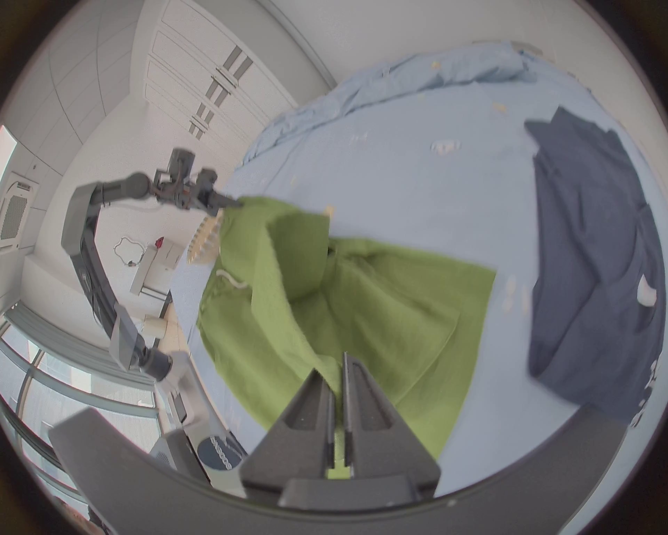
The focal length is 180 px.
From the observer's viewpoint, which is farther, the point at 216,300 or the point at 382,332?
the point at 216,300

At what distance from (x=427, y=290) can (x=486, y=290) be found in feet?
0.184

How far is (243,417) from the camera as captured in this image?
0.725ft

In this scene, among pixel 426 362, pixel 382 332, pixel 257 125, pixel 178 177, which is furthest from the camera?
pixel 257 125

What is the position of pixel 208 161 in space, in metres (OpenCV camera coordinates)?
(-1.748, -1.494, 1.996)

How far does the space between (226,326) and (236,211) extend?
0.730 feet

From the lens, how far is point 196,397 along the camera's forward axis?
297 millimetres

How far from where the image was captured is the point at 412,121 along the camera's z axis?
0.309 metres

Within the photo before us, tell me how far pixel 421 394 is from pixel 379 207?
0.237 meters

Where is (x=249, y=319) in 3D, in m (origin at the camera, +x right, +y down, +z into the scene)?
(-0.133, 0.082, 0.267)

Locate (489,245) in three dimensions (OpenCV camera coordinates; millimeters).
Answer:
(166, -24, 154)

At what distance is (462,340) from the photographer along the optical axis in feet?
0.433

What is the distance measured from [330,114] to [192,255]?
0.718 m

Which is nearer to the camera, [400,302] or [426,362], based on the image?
[426,362]

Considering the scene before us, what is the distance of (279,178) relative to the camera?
20.59 inches

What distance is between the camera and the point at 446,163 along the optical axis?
22.1cm

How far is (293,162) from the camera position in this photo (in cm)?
52.6

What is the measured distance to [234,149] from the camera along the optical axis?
1.674 metres

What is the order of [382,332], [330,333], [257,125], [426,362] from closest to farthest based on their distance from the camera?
[426,362] < [382,332] < [330,333] < [257,125]

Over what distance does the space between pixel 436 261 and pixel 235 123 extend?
2.042 meters

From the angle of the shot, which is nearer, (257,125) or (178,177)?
(178,177)

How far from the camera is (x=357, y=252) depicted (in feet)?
0.708

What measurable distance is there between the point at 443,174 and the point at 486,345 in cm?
22.6
